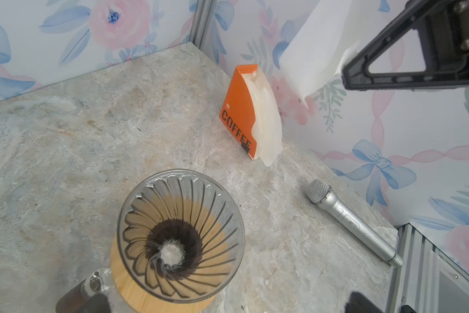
[request] If the dripper were picked up and set down right beside the coffee filter, would it have moved mostly toward the camera or away from the camera?
[reply] toward the camera
[request] Suppose the coffee filter is to be moved into the dripper's column of the photo. Is the needed shift toward the left?
[reply] yes
[request] After a horizontal flip of this photo, the gripper would be on which side of the dripper: left or right?
[reply] left
[request] Starting from the middle of the photo, should the arm slide left or right to touch the coffee filter?
[reply] right
[request] If this picture were rotated 90 degrees clockwise, which of the dripper or the coffee filter would be further left?
[reply] the dripper
[request] Sliding a ruler held flat across the picture from its bottom edge upward, which of the dripper or the coffee filter does the ruler reach first?
[reply] the dripper
